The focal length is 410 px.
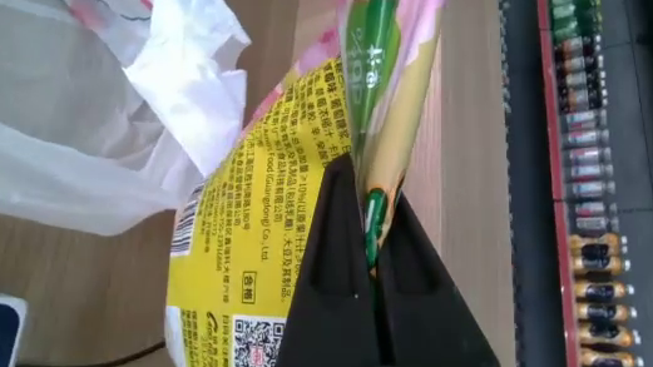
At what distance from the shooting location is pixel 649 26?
1.718 meters

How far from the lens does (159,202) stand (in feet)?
1.075

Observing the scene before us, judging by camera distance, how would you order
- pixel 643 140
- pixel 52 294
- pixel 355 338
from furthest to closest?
pixel 643 140 > pixel 52 294 > pixel 355 338

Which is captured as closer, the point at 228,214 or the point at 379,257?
the point at 379,257

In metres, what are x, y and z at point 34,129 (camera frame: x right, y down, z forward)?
(-0.205, -0.038, 0.283)

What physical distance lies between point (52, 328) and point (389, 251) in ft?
1.008

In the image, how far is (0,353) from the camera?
8.42 inches

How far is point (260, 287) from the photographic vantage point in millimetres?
129

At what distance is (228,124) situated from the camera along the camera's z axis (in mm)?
287

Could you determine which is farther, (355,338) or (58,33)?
(58,33)

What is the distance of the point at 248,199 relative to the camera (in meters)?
0.136

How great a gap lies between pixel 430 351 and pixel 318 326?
0.80 inches

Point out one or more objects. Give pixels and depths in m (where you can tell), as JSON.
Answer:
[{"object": "pouch", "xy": [277, 155], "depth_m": 0.133}, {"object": "shopping bag", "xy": [84, 105]}]

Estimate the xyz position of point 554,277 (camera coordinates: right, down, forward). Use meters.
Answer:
(0.933, 0.385, 1.683)

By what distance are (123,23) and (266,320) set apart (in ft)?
1.027

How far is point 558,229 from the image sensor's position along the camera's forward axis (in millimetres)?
1726

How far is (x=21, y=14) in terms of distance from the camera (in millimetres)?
282

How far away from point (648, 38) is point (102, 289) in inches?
85.01
